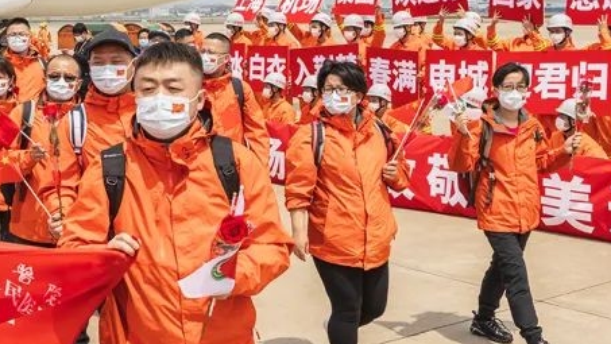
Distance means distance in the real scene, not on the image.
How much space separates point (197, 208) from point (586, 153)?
661 centimetres

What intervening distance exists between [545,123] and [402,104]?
1341 millimetres

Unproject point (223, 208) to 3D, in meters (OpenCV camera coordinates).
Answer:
(-0.26, 0.11, 2.98)

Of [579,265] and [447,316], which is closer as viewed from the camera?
[447,316]

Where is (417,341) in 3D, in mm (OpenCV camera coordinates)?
(650, 1013, 5988)

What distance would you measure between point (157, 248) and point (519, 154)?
327cm

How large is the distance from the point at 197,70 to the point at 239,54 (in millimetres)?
8797

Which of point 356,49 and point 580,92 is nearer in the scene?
point 580,92

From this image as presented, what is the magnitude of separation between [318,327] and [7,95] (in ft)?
8.13

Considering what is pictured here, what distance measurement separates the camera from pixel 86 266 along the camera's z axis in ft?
9.79

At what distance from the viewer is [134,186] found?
296 cm

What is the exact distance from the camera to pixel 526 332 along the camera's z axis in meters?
5.55

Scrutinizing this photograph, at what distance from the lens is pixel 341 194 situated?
4792mm

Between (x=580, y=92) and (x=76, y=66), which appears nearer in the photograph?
(x=76, y=66)

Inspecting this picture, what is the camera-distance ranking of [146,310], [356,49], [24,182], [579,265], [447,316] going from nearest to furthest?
[146,310]
[24,182]
[447,316]
[579,265]
[356,49]

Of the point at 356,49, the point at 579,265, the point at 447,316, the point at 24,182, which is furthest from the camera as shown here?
the point at 356,49

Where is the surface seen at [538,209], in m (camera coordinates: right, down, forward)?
(1.30, 0.21, 5.75)

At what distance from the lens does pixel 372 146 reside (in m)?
4.96

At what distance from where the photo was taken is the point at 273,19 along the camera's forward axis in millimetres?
12326

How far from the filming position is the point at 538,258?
7.97 metres

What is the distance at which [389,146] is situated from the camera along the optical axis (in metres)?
5.18

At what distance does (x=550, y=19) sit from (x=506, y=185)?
5.76m

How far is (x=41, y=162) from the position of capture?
465 centimetres
